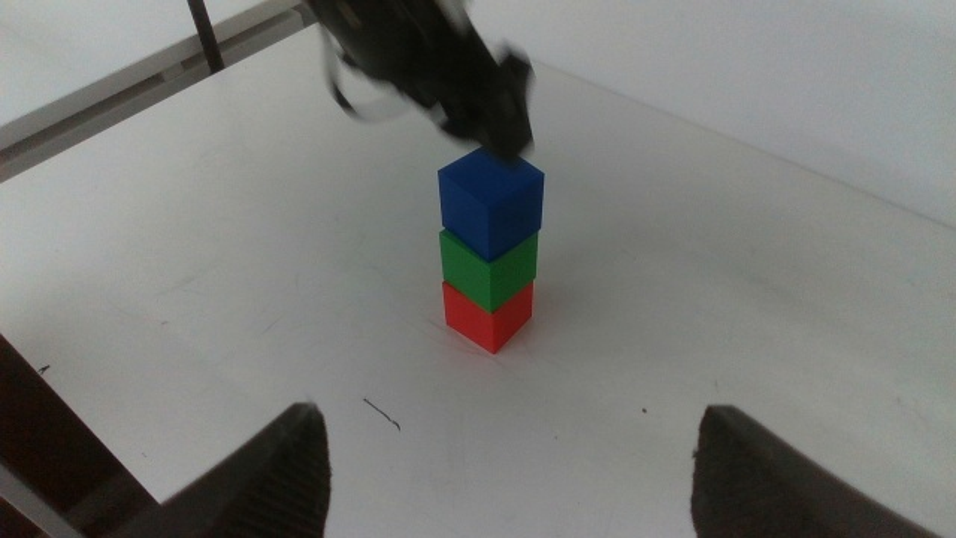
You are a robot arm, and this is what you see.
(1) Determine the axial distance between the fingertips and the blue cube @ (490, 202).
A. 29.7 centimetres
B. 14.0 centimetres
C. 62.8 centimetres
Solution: A.
